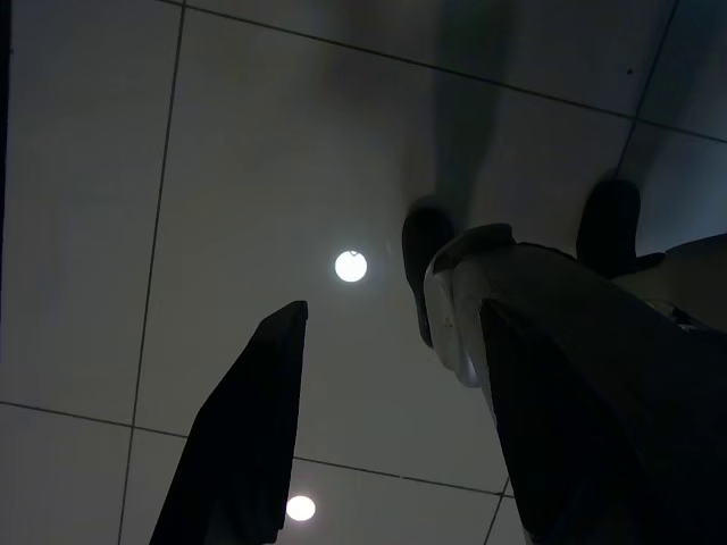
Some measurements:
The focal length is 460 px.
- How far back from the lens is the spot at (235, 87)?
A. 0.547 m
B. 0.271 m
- A
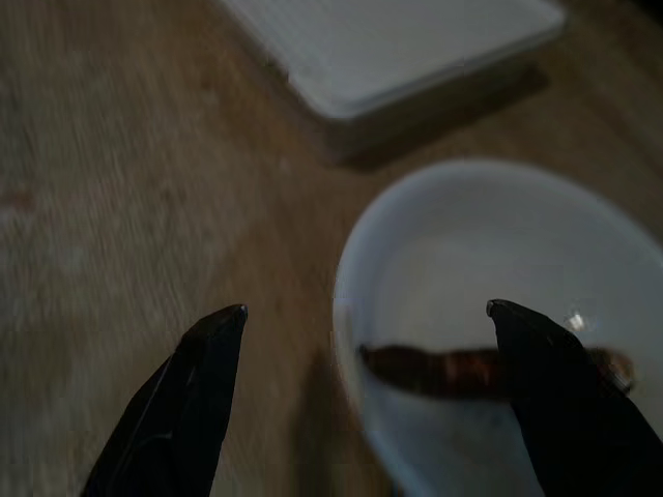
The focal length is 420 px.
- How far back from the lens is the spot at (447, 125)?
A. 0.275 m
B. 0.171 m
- A
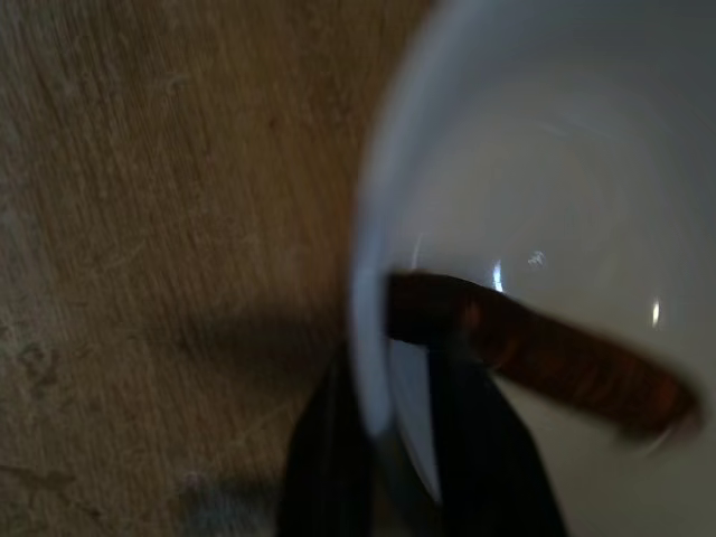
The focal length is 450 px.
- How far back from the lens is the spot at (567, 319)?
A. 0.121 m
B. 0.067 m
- A
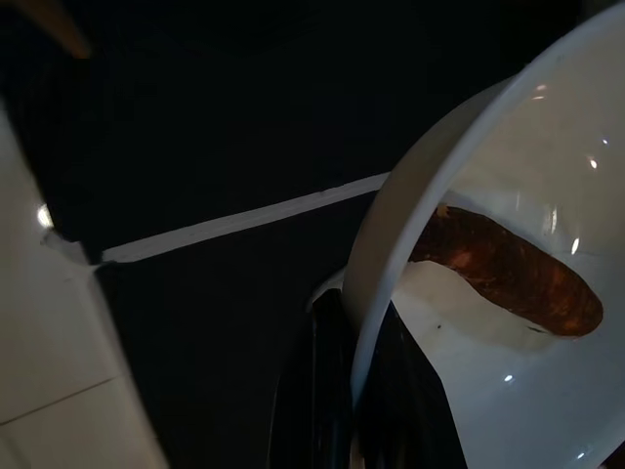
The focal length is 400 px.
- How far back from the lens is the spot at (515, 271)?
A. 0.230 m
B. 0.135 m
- B
